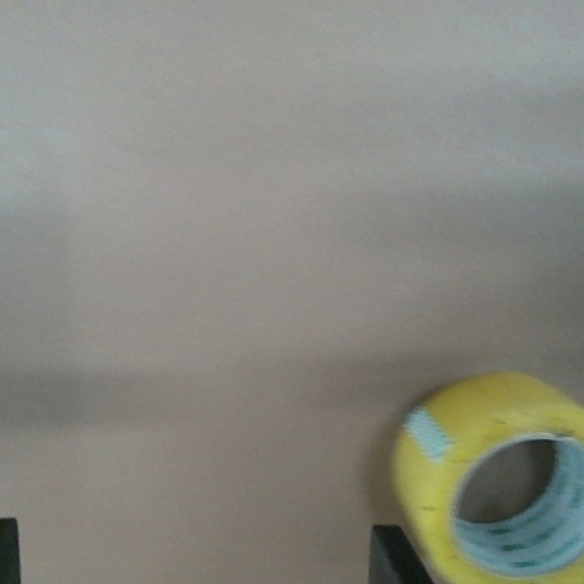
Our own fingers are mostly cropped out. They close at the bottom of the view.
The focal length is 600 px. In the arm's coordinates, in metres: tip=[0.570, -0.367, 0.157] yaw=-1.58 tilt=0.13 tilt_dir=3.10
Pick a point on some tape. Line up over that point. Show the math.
Tape: at (538, 555)
Spot straight below the gripper: (215, 378)
Error right in the image ≈ 0.171 m
Error up in the image ≈ -0.091 m
Image right, in the arm's axes = (cos(yaw), sin(yaw)) = (cos(-1.58), sin(-1.58)) = (-0.009, -1.000)
Image up, in the arm's axes = (-sin(yaw), cos(yaw)) = (1.000, -0.009)
Move = error right × image right + error up × image up = 0.171 × (-0.009, -1.000) + (-0.091) × (1.000, -0.009) = (-0.093, -0.170) m
Goal = tip + move = (0.570, -0.367) + (-0.093, -0.170) = (0.477, -0.537) m
Distance to move = √((-0.093)² + (-0.170)²) = 0.194 m
Lined up before the move (within 0.02 m)? 0.194 ≥ 0.02, so no
